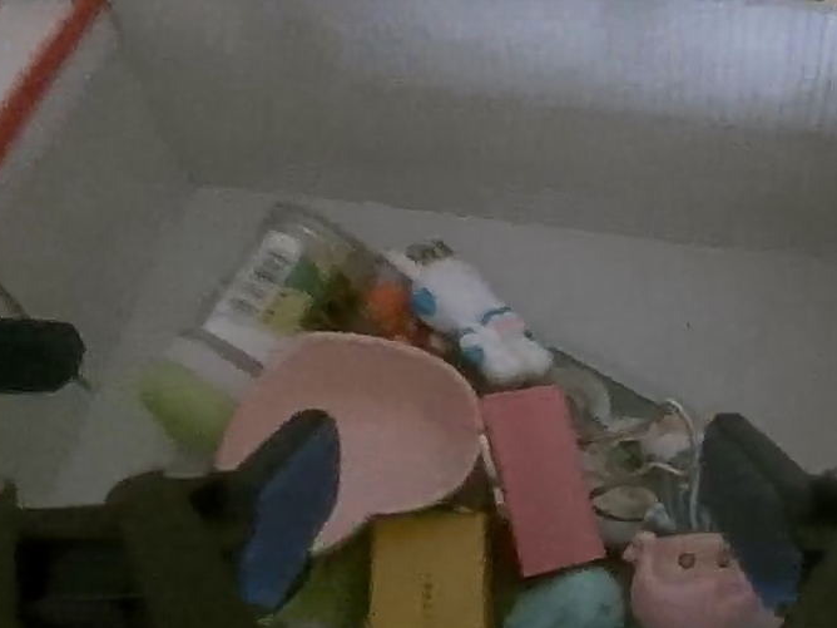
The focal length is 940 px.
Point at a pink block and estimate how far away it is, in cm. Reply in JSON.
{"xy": [533, 441], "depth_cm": 23.4}
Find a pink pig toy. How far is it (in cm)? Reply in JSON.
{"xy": [693, 594], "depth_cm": 20.4}
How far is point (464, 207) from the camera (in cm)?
32.5
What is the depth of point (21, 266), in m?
0.249
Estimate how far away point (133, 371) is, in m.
0.299
